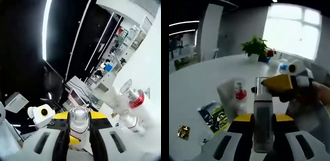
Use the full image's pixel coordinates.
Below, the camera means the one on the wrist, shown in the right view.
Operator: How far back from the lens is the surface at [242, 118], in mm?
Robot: 96 millimeters
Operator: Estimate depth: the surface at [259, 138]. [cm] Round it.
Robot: 8 centimeters
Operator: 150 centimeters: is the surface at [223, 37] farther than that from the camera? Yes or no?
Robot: yes
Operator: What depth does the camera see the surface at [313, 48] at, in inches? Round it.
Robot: 56 inches
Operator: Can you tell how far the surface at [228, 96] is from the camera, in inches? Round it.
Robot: 7 inches
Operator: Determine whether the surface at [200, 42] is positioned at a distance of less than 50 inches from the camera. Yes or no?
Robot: no
